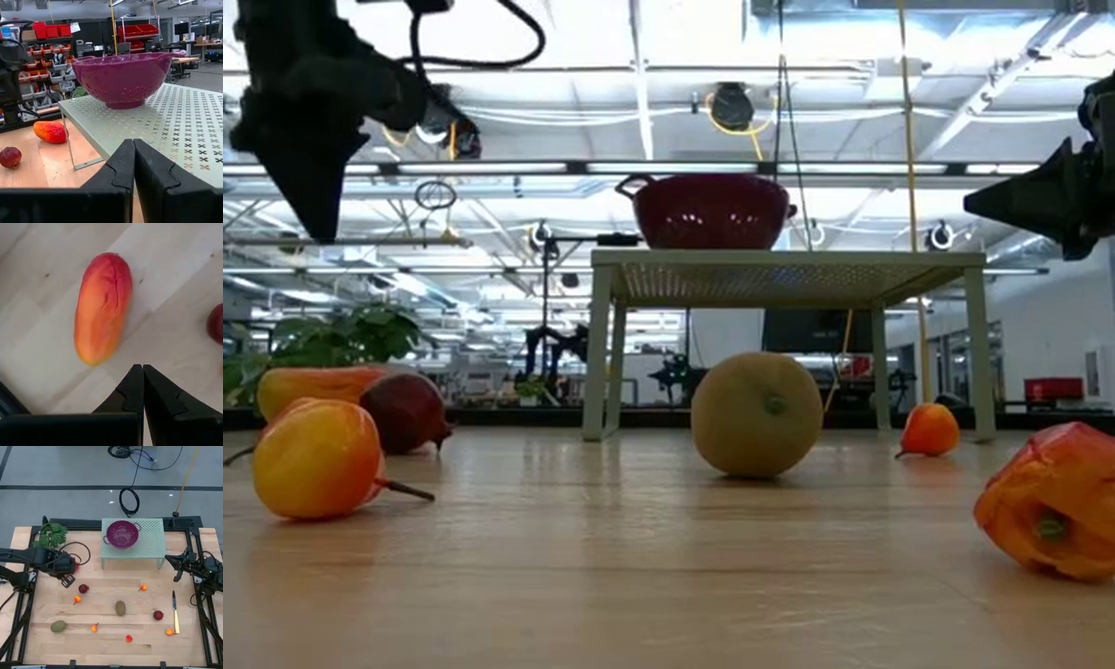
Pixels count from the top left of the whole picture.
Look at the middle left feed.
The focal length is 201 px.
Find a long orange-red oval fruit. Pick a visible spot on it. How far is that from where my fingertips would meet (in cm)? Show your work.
Where the fingertips would meet: pixel (141, 371), depth ≈ 11.0 cm
Long orange-red oval fruit: pixel (102, 307), depth ≈ 19.3 cm
Forward = object depth − fingertip depth = 19.3 − 11.0 = 8.3 cm
Right of the fingertips ≈ -2.9 cm
Down from the fingertips ≈ -4.7 cm
Straight-line distance = √(forward² + right² + down²) = √(8.3² + (-2.9)² + (-4.7)²) = 10.0 cm
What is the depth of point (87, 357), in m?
0.203
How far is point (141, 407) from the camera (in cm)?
6.4
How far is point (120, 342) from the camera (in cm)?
25.0
